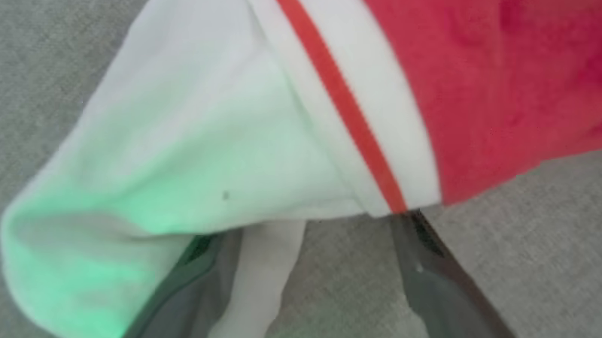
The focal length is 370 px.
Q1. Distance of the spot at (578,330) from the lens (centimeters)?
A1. 11.5 cm

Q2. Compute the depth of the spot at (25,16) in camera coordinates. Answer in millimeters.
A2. 108 mm

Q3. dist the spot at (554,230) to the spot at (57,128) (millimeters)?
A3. 153 mm

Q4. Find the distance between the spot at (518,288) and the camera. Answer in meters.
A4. 0.115 m

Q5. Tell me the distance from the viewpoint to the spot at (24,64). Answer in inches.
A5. 4.3 in

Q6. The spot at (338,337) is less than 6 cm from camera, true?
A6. No

